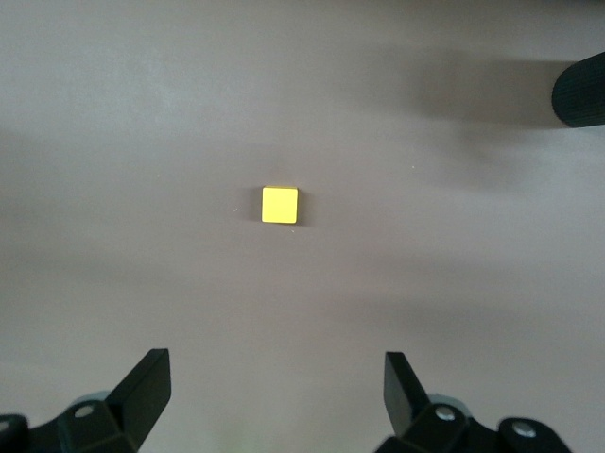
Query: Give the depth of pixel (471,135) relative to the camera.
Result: 55.6 cm.
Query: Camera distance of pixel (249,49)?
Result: 53.5 cm.
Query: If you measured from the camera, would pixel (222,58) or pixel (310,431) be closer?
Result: Pixel (222,58).
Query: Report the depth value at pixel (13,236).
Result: 58.8 cm.
